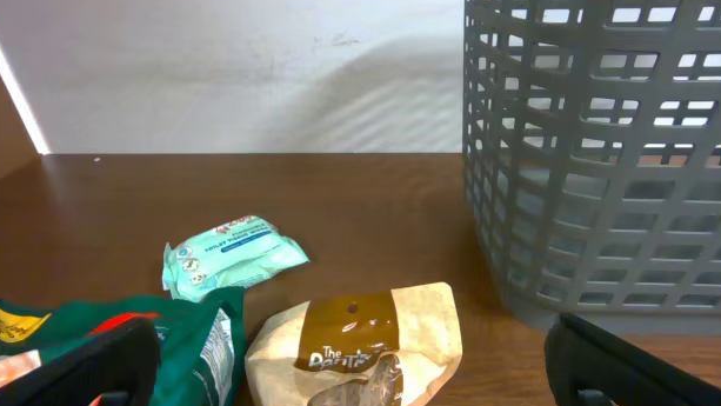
point-to-point distance the white wall at [221, 72]–the spot at [321, 106]: 16 centimeters
further back: the spot at [447, 386] or the white wall at [221, 72]: the white wall at [221, 72]
range to the spot at [348, 360]: 24 centimeters
